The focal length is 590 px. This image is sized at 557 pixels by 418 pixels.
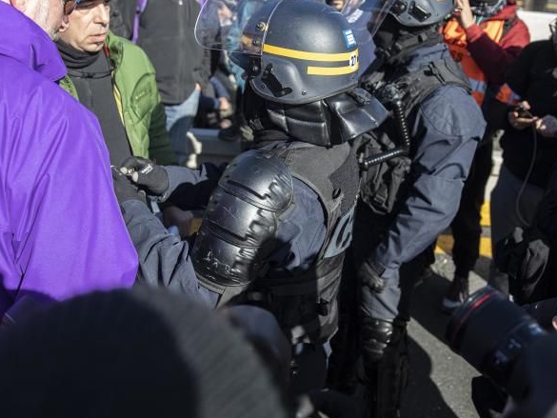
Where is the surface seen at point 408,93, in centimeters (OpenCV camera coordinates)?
(64, -56, 287)

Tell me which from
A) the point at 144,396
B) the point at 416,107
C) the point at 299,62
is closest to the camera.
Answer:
the point at 144,396

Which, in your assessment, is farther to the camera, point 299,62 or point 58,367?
point 299,62

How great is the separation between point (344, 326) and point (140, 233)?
1.56 m

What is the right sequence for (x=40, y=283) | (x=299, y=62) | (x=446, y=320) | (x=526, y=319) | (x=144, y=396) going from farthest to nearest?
(x=446, y=320) → (x=299, y=62) → (x=40, y=283) → (x=526, y=319) → (x=144, y=396)

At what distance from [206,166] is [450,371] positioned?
1.97 m

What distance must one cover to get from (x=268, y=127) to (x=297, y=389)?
1.09 metres

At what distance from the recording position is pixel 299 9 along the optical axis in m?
2.37

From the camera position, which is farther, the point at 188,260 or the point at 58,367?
the point at 188,260

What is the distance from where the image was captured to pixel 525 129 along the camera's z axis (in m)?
3.62

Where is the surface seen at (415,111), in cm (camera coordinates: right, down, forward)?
(66, -47, 282)

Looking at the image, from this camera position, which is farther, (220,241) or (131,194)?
(131,194)

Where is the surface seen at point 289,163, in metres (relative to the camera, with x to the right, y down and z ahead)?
(0.04, -0.17, 2.14)

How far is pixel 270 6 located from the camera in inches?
97.5

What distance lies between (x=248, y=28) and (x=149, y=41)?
2220 millimetres

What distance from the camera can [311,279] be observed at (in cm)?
229

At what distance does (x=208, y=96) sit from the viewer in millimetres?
6397

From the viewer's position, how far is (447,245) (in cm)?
499

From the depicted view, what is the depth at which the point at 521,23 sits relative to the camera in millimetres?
4376

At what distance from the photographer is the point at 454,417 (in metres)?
3.27

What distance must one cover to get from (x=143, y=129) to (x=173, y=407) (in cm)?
266

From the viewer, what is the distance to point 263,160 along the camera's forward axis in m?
1.93

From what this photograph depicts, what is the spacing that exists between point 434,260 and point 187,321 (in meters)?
4.33
